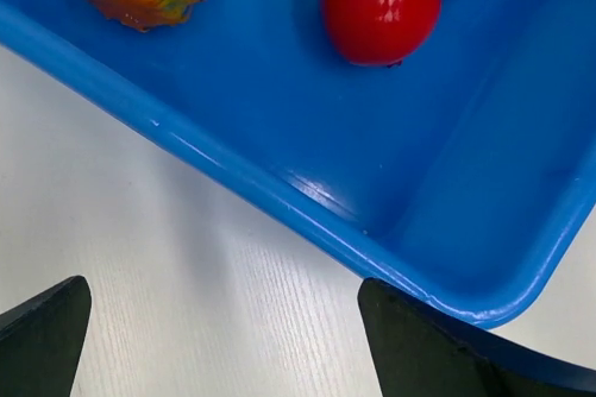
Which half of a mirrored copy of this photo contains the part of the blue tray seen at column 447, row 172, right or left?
left

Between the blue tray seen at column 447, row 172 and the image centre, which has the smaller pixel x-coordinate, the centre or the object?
the centre

